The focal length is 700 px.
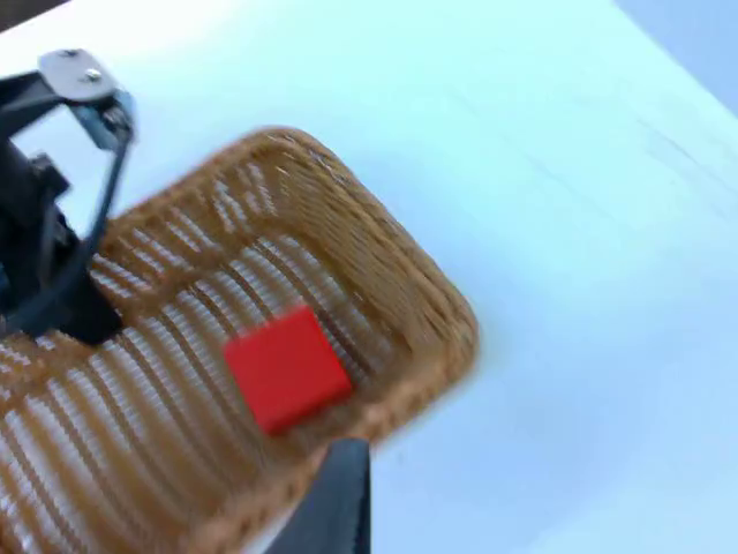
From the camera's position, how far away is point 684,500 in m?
0.436

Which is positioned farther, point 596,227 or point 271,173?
point 596,227

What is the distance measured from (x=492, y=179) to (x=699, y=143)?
160 millimetres

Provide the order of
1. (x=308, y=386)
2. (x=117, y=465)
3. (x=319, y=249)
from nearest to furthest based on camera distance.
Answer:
(x=308, y=386) → (x=117, y=465) → (x=319, y=249)

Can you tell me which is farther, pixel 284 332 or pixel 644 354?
pixel 644 354

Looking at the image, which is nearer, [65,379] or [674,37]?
[65,379]

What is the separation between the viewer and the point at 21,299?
1.166 feet

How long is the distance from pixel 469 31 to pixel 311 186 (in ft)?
0.824

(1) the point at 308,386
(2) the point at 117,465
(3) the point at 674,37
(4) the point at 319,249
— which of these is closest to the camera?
(1) the point at 308,386

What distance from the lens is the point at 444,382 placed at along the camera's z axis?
38.0 cm

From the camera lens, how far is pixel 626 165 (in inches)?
21.38

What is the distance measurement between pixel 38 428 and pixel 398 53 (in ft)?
1.344

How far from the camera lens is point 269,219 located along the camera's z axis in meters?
0.521

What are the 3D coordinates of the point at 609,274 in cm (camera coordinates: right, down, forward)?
(17.3, -1.7, 50.5)

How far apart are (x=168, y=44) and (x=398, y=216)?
274mm

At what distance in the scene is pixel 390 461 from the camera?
0.459 m

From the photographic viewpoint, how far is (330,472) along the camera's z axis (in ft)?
0.325

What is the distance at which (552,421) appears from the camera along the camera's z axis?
0.462m

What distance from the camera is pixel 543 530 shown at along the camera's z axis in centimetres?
43.4

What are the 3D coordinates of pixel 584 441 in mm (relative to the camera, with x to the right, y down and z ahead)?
(139, 93, 456)

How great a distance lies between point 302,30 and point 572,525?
0.461m

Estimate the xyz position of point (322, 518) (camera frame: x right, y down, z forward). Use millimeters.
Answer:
(-5, 27, 85)

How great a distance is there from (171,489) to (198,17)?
1.385 ft
